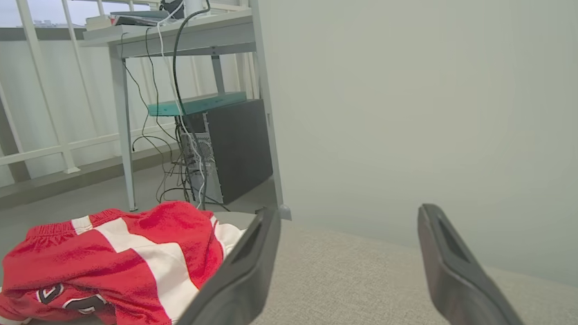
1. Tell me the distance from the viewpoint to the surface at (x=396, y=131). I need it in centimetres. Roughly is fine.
70 centimetres
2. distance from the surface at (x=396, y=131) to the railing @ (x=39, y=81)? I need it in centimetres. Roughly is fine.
221 centimetres
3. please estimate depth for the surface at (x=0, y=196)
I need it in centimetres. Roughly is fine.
196 centimetres
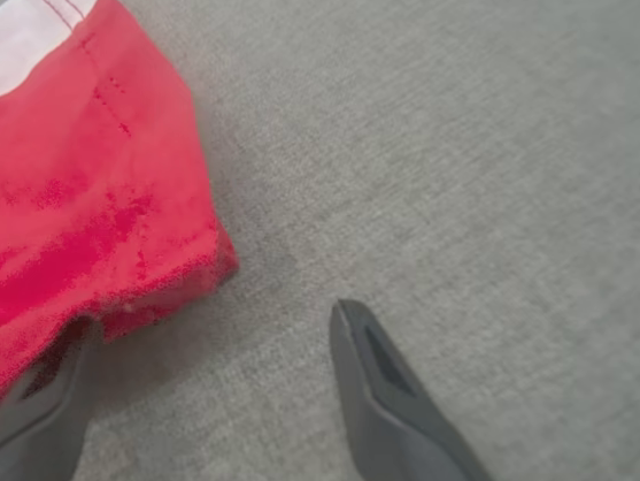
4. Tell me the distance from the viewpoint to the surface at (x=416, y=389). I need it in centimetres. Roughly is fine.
8 centimetres
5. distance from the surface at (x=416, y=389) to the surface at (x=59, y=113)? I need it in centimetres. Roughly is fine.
11 centimetres
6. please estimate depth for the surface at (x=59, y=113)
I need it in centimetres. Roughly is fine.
14 centimetres
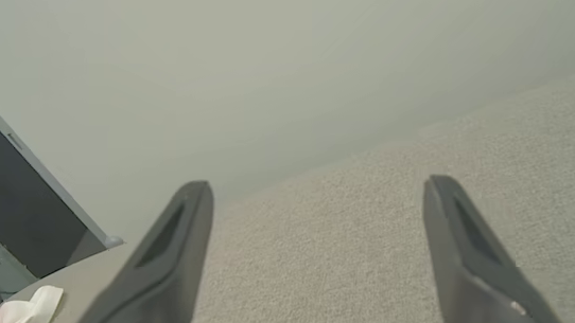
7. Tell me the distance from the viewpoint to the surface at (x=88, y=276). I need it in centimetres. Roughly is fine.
57 centimetres
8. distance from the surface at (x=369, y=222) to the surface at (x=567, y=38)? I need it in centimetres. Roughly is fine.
46 centimetres
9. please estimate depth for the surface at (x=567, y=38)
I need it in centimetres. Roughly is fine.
65 centimetres
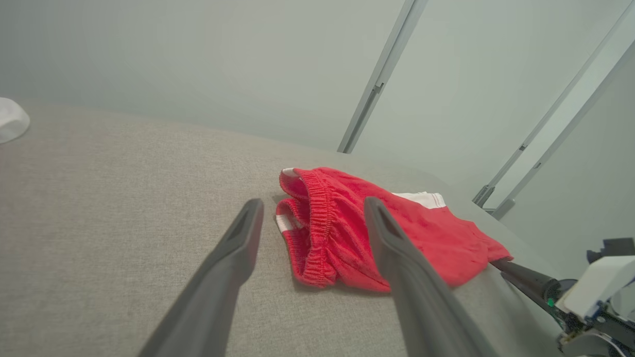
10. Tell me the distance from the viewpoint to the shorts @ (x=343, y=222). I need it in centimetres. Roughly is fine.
20 centimetres
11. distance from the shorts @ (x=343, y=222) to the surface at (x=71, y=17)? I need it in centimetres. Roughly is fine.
65 centimetres
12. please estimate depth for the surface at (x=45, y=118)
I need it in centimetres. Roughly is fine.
26 centimetres
